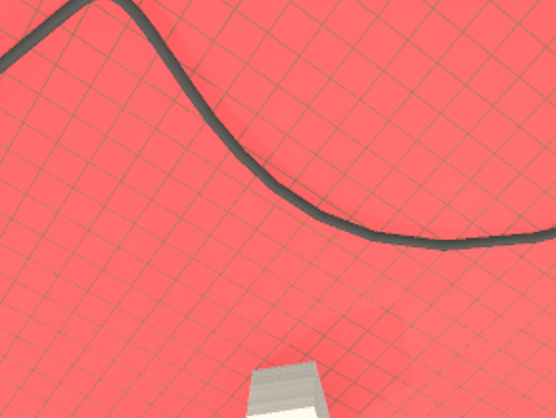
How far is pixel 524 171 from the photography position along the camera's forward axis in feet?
1.097

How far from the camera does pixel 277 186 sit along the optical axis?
1.116 feet

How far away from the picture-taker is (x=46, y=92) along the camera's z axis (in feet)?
1.085

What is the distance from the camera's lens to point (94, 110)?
33.3cm

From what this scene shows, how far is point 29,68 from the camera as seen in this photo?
32.6cm

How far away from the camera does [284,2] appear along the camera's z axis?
0.305 meters

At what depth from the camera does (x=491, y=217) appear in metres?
0.347

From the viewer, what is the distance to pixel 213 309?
382mm
